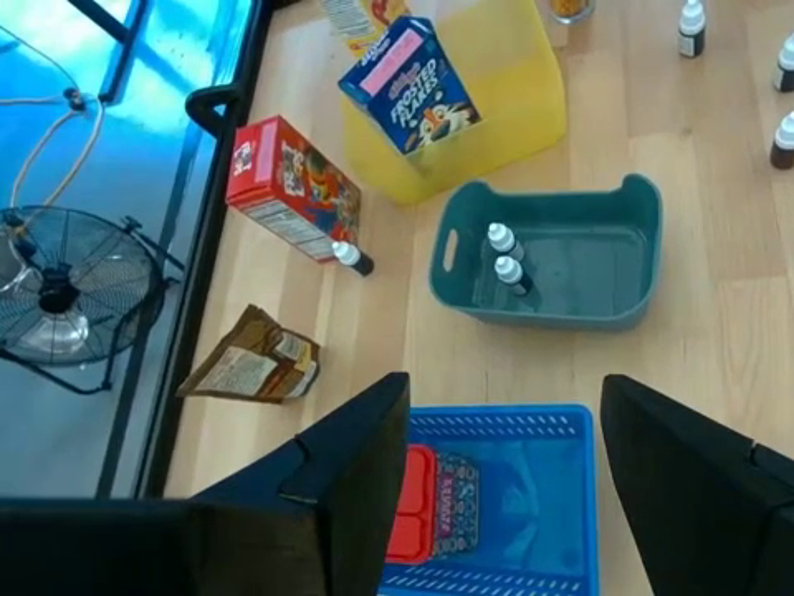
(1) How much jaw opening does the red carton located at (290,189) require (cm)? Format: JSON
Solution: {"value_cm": 7.8}
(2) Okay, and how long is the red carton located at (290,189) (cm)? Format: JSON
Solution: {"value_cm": 11.5}
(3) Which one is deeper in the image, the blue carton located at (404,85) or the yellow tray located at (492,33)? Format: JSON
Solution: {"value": "yellow tray"}
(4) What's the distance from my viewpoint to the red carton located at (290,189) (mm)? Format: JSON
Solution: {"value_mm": 422}
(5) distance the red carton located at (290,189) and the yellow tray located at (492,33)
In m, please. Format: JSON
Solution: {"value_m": 0.231}
